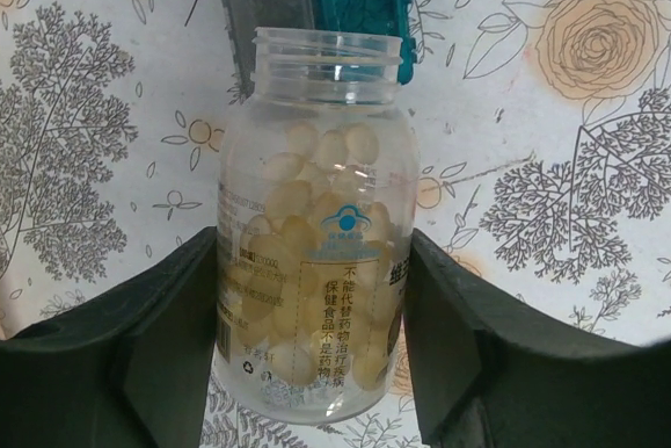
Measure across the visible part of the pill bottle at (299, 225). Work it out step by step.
Real span ≈ 4.5 cm
Endpoints: (218, 219), (410, 235)
Apparent span = √((410 - 218)² + (235 - 219)²) = 193 px
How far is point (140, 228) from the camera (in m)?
0.214
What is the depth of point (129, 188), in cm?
20.8
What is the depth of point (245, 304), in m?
0.115
